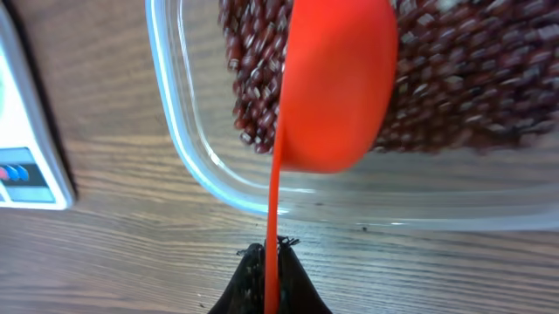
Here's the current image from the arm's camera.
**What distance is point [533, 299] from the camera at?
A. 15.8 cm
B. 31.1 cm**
A

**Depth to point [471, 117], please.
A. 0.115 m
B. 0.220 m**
A

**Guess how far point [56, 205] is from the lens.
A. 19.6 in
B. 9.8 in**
B

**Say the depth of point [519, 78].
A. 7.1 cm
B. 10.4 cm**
B

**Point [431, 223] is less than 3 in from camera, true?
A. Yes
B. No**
B

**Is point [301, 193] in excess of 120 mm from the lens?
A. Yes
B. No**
A

